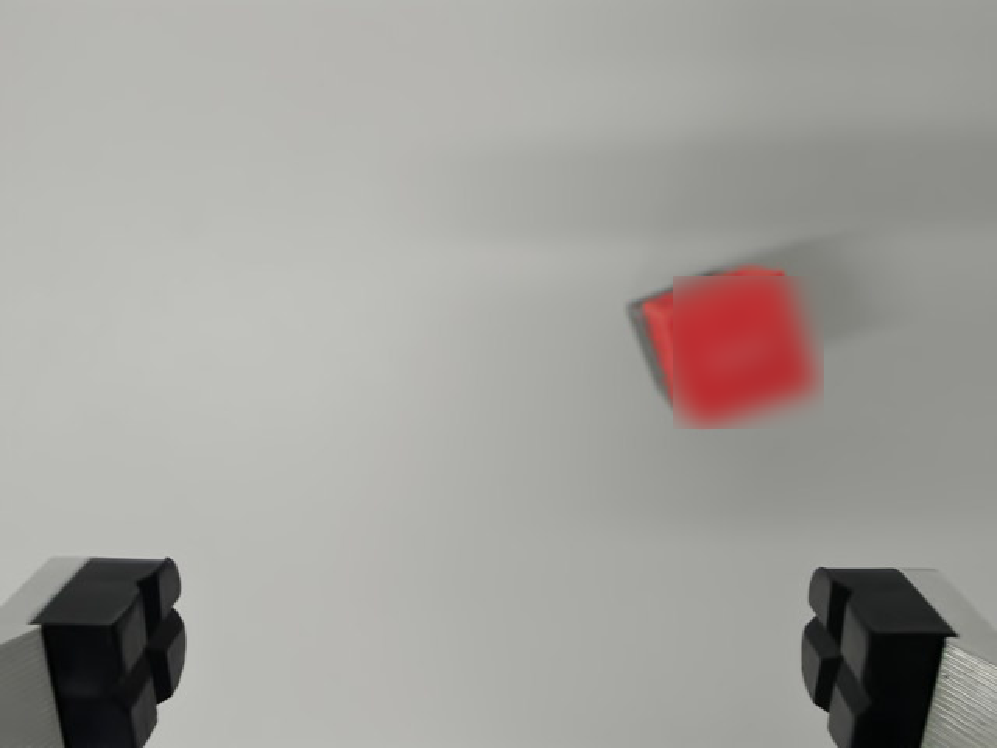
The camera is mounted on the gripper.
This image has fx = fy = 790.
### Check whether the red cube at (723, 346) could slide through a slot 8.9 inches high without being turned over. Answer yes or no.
yes

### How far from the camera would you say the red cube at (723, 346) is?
approx. 13.6 inches

